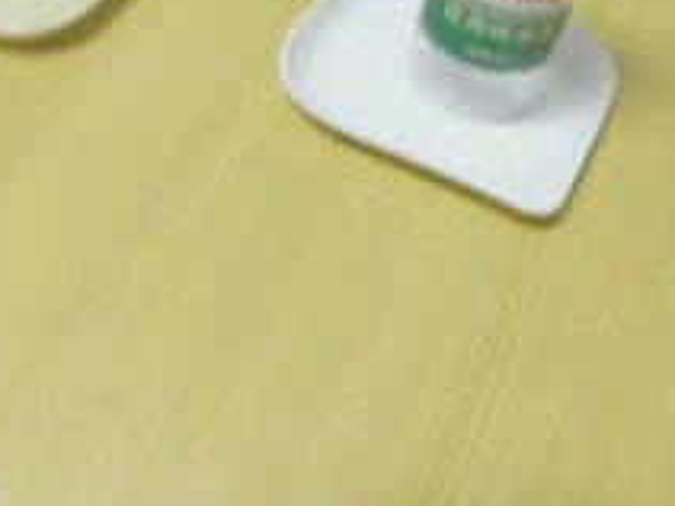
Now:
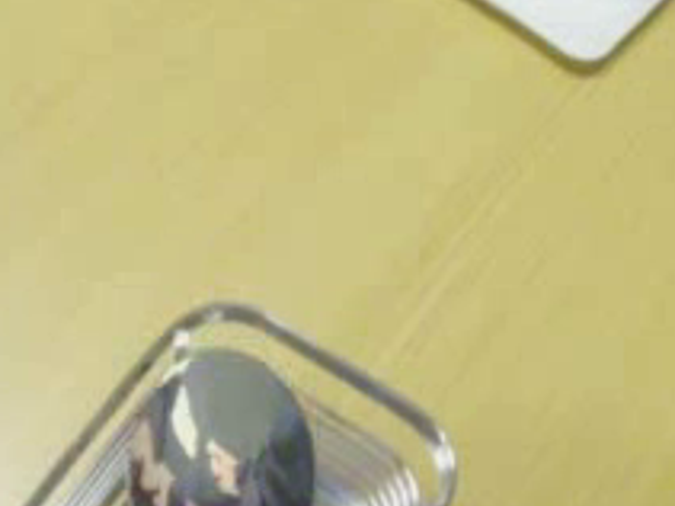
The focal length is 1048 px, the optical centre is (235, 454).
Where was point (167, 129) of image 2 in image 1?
[150, 380]
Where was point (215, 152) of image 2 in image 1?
[205, 396]
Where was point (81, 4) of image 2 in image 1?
[23, 256]
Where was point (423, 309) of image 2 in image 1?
out of view
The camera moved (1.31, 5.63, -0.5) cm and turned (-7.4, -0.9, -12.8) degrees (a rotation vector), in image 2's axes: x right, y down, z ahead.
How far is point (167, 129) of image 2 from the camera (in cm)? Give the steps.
Match in image 1: (150, 380)
Lens distortion: too large to triangulate
Depth: about 38.1 cm
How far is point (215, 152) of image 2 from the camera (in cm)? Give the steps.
Match in image 1: (205, 396)
Lens distortion: too large to triangulate
Depth: about 37.9 cm
